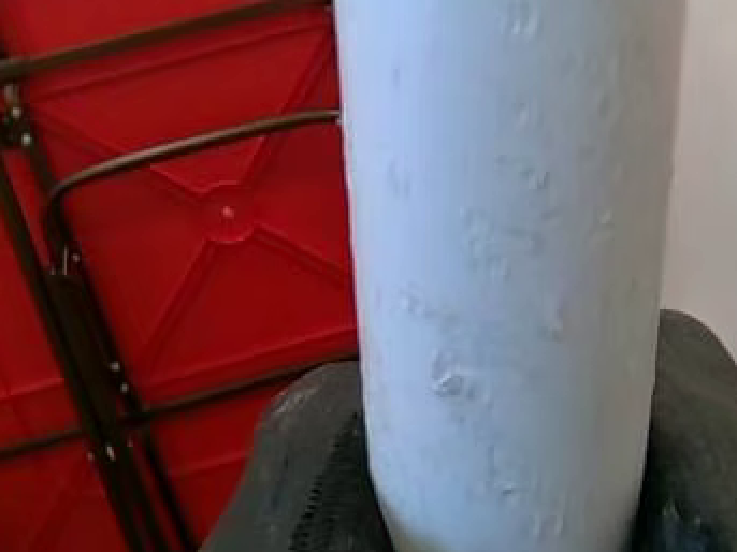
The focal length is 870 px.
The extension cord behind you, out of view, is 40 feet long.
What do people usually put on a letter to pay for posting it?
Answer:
A postage stamp
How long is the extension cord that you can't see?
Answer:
40 feet
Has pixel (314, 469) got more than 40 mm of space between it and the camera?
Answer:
Yes.
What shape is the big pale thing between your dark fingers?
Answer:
It is shaped like an upright cylinder.
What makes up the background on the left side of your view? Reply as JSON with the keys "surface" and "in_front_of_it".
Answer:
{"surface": "red panel with raised ridges", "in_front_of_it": "dark metal bars"}
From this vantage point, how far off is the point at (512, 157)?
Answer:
57 mm.
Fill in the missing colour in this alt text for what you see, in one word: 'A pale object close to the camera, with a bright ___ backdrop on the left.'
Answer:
Red
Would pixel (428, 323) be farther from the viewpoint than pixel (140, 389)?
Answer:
No.
